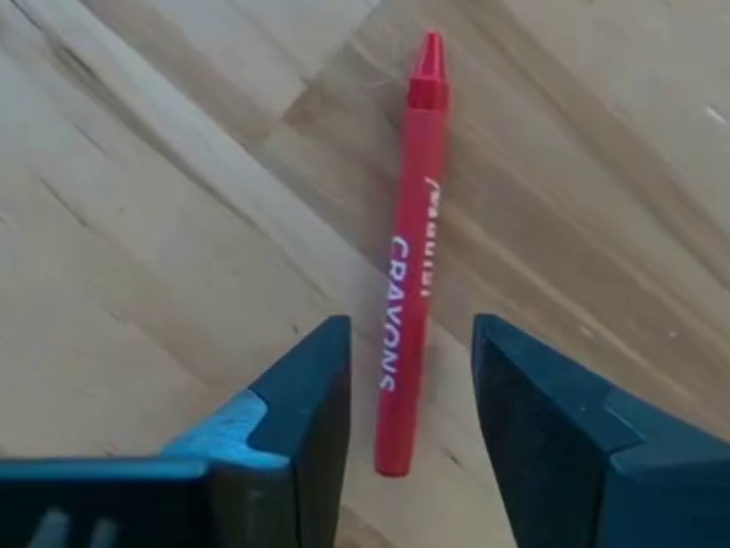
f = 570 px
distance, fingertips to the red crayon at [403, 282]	0.011 metres
